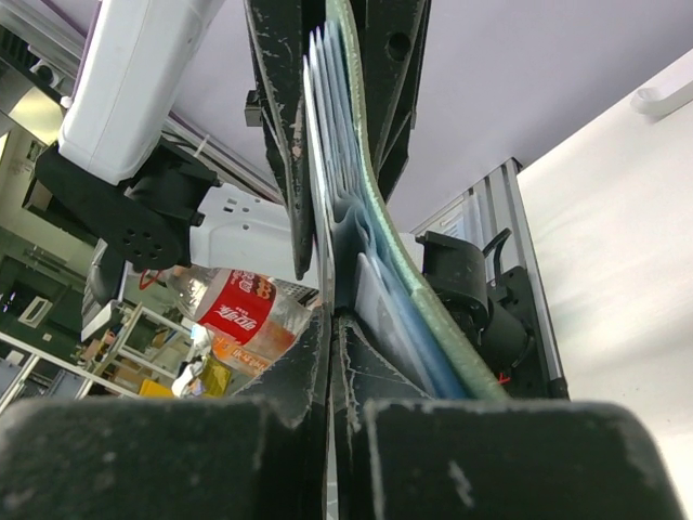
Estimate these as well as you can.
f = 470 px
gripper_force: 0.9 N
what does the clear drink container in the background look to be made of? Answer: clear plastic
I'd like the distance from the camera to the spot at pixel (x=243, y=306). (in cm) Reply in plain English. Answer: About 64.3 cm from the camera.
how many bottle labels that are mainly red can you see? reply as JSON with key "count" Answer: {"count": 1}
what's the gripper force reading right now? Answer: 0.9 N
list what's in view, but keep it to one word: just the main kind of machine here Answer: robot
